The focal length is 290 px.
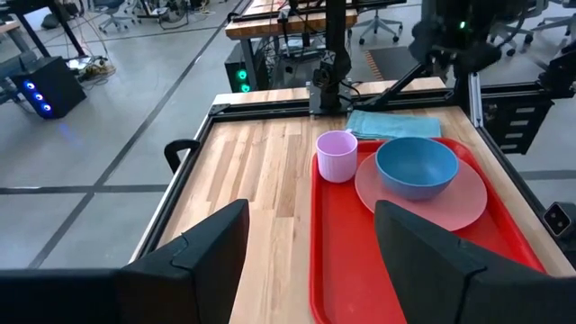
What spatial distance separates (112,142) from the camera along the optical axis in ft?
8.06

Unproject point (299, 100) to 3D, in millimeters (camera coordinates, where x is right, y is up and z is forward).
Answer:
(30, 205, 934)

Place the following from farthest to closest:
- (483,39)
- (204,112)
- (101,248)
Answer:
(204,112) → (101,248) → (483,39)

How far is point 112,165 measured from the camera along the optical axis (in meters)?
2.24

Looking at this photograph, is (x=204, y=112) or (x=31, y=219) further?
(x=204, y=112)

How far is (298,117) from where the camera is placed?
0.89 metres

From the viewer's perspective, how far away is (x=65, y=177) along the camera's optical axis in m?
2.18

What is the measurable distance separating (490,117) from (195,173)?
83.5 centimetres

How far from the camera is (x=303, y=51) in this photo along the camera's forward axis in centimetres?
269.4

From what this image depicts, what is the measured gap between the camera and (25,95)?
2.66 meters

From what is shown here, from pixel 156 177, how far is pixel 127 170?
276 millimetres

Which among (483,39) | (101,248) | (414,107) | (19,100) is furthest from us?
(19,100)

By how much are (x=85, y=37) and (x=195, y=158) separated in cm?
500.3

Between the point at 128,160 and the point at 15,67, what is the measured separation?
1504 millimetres

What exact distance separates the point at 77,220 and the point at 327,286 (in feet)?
6.50

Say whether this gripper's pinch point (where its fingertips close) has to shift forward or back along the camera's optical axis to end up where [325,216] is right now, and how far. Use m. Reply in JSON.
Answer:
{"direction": "forward", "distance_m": 0.488}

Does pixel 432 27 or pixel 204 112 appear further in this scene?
pixel 204 112

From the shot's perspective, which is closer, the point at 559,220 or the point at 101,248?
the point at 559,220

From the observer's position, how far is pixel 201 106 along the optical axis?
2729 millimetres

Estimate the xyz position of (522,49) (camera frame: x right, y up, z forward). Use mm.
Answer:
(2252, 1116, 2791)

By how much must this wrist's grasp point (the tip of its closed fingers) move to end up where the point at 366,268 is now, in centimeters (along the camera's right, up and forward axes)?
(12.2, -16.1, 39.2)

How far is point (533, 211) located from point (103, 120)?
3.19 meters

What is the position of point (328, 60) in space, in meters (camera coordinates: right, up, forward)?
(0.099, 0.269, 0.757)

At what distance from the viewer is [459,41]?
538 millimetres

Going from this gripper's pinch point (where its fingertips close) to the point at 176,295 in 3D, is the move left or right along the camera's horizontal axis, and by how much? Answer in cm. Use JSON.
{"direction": "left", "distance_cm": 3.0}

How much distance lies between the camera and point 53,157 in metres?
2.41

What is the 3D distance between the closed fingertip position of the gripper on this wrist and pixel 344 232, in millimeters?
476
